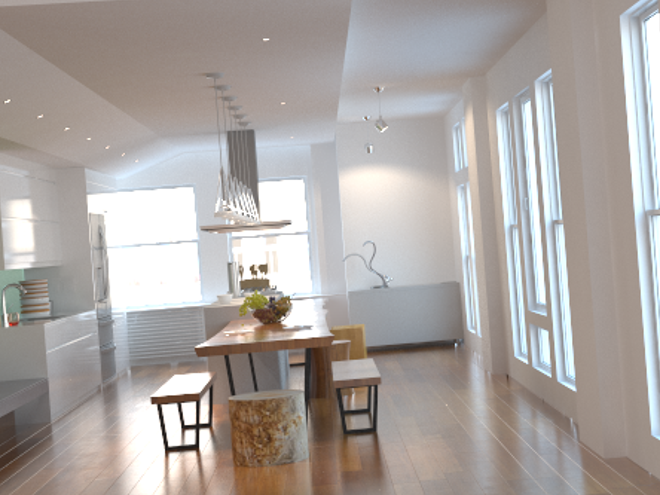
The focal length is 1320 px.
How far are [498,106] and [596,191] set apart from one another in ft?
13.2

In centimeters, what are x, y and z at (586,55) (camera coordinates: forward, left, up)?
(715, -141, 106)

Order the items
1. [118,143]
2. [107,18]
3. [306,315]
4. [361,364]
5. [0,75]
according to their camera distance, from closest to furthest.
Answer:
[107,18], [0,75], [361,364], [306,315], [118,143]

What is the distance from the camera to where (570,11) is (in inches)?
281

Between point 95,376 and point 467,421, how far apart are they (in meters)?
5.46

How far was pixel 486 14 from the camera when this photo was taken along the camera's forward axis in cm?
849

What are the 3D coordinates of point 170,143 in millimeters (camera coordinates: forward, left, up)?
(14682, 1735, 1142)

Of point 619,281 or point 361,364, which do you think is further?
point 361,364

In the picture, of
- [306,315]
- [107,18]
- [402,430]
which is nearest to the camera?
[107,18]

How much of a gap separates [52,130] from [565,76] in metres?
4.79

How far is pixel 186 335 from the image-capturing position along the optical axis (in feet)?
53.5

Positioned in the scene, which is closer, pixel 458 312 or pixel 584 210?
pixel 584 210

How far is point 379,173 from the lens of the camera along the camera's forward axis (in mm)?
15776

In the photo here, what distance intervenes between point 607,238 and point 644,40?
1190 mm

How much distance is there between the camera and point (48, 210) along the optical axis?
43.1 feet

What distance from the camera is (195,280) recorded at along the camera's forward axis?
53.9 feet

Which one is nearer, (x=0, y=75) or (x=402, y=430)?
(x=0, y=75)

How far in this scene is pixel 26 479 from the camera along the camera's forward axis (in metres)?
8.31

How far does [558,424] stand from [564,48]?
8.44ft

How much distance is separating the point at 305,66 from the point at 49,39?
2.20 m

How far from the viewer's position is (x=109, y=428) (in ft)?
34.2

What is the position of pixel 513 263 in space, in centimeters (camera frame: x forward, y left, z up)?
(1125, -158, -14)

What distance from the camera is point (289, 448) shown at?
7977mm
